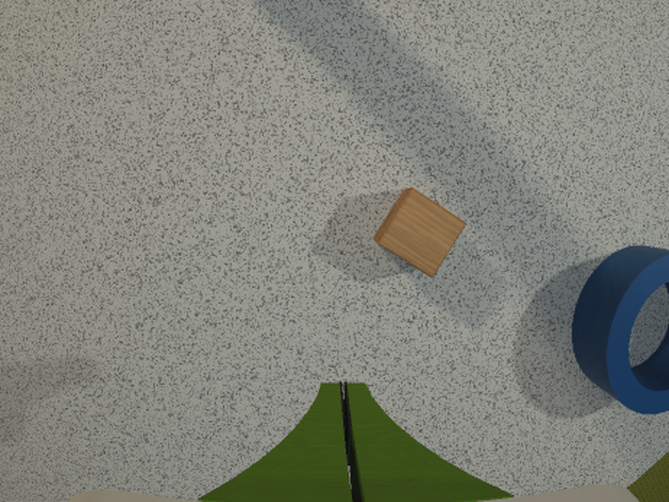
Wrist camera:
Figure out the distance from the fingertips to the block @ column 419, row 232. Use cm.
12.0cm

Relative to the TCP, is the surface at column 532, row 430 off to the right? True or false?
True

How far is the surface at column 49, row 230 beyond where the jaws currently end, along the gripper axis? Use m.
0.141m

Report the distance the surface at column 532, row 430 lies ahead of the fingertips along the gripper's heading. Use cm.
12.8cm

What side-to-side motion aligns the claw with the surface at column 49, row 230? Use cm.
Left by 19.9cm

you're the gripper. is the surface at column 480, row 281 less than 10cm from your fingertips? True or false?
False

